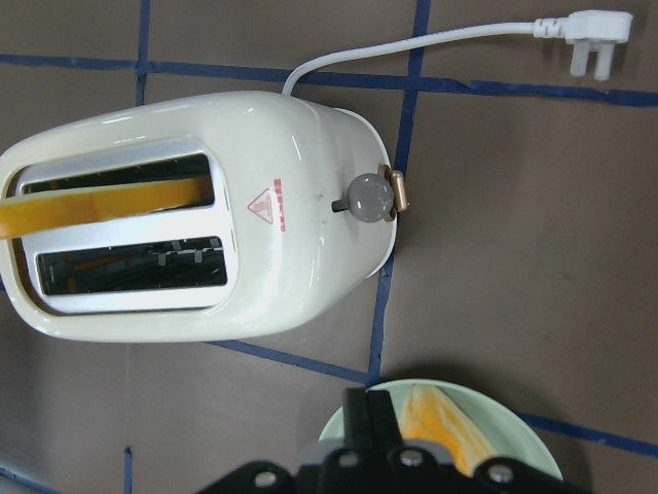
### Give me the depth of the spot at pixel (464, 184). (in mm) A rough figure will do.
352

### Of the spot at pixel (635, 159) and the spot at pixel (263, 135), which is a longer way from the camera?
spot at pixel (635, 159)

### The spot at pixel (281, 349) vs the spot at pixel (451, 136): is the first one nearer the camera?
No

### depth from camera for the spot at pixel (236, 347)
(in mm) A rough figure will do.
437

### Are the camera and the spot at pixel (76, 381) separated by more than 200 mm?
Yes

